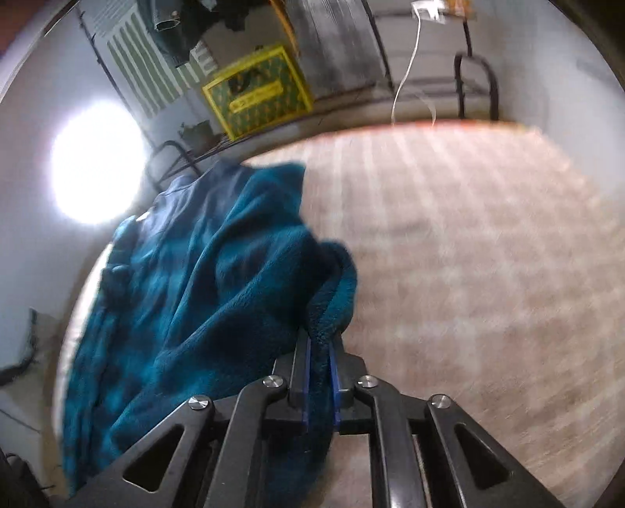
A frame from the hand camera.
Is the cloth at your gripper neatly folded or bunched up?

Bunched up

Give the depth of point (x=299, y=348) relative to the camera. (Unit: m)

0.108 metres

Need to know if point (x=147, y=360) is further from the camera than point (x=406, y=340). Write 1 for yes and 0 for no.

1

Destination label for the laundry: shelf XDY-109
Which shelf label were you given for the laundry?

XDY-109

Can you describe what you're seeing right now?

My gripper is at a teal and dark plaid garment on a bed with a pale checked cover, with a bright light on the left and a metal bed frame and a yellow and green box at the far end.

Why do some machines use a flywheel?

A flywheel stores rotational energy, which helps keep a machine's speed steady.

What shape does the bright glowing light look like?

Round

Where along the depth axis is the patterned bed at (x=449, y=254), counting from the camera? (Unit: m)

0.177 metres

